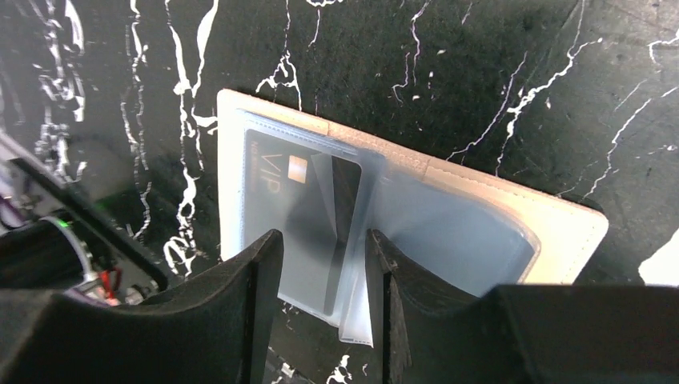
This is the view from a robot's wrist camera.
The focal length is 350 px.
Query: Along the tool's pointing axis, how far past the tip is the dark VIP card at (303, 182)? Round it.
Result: about 2 cm
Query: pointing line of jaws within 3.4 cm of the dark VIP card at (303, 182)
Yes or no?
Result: yes
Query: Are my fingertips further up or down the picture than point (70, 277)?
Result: up
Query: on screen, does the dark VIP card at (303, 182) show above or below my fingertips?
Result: above
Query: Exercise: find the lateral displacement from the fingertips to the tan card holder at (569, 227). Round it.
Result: right by 8 cm
